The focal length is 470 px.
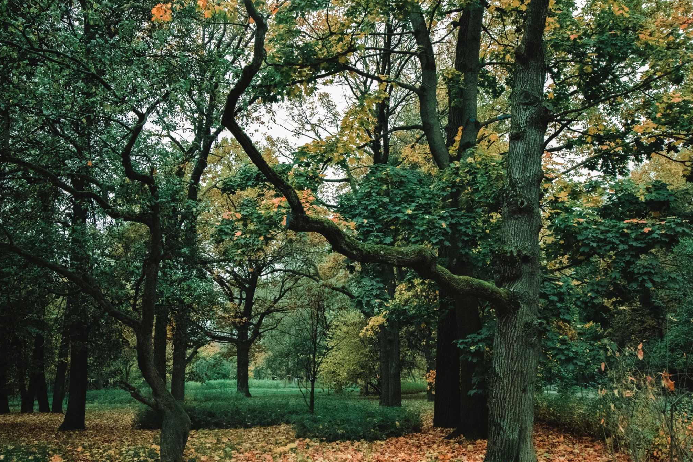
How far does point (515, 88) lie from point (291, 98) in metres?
4.09

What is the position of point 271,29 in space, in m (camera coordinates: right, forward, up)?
(-1.45, 9.03, 3.88)

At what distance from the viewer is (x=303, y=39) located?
9631mm

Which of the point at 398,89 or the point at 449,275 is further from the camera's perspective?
the point at 398,89

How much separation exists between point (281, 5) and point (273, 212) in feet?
13.2

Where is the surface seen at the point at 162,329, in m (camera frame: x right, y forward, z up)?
(-5.53, 13.72, -2.96)

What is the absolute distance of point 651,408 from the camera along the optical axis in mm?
3592

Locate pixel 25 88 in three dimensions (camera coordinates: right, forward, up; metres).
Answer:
(-4.96, 7.04, 2.20)

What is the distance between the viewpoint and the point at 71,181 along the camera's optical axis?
34.3ft

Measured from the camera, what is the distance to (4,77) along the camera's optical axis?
264 inches

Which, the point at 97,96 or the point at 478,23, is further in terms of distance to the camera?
the point at 478,23

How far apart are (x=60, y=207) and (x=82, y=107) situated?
3939mm

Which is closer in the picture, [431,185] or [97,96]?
[97,96]

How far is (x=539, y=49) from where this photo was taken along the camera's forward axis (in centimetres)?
736

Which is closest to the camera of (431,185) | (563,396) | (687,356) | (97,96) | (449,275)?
(687,356)

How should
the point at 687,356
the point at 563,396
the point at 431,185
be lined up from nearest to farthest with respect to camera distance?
1. the point at 687,356
2. the point at 431,185
3. the point at 563,396

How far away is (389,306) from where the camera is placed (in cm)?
1150

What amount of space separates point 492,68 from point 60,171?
12.0m

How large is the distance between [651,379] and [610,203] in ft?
22.3

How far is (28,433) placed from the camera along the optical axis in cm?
1202

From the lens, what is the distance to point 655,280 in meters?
8.27

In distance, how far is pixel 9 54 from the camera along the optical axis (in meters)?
6.66

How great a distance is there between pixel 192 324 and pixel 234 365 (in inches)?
1595
